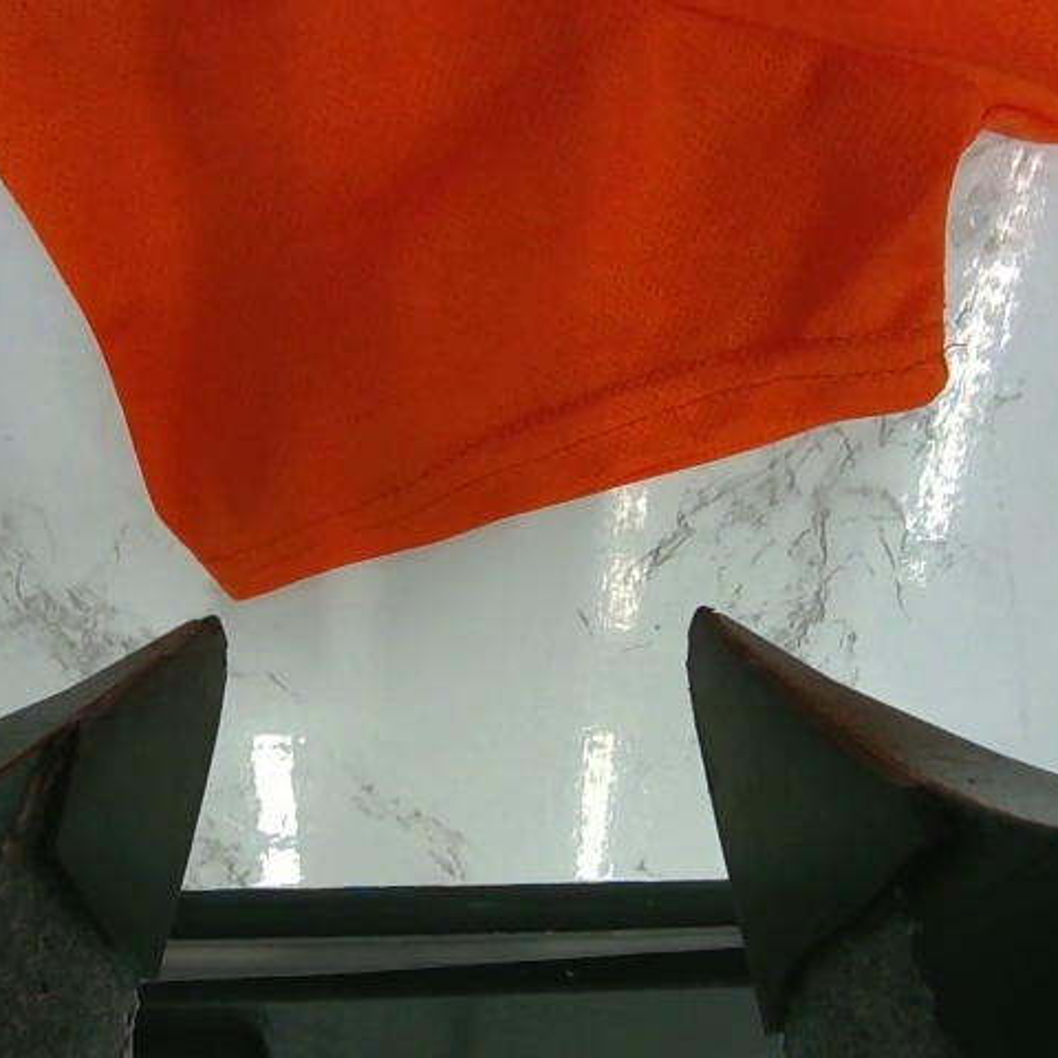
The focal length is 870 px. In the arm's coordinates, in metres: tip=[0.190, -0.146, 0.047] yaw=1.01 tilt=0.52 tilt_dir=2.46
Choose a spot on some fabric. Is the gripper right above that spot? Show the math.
Fabric: pixel (428, 270)
Spot straight below the gripper: (441, 554)
Error right in the picture ~ -0.002 m
Error up in the picture ~ 0.060 m
Picture right, in the arm's axes = (cos(yaw), sin(yaw)) = (cos(1.01), sin(1.01)) = (0.532, 0.847)
Picture up, in the arm's axes = (-sin(yaw), cos(yaw)) = (-0.847, 0.532)
Move = error right * picture right + error up * picture up = -0.002 * (0.532, 0.847) + 0.060 * (-0.847, 0.532) = (-0.052, 0.030) m
Goal = tip + move = (0.190, -0.146) + (-0.052, 0.030) = (0.138, -0.116) m
Distance to move = sqrt((-0.052)**2 + 0.030**2) = 0.060 m
Lined up (within 0.02 m)? 0.060 >= 0.02, so no
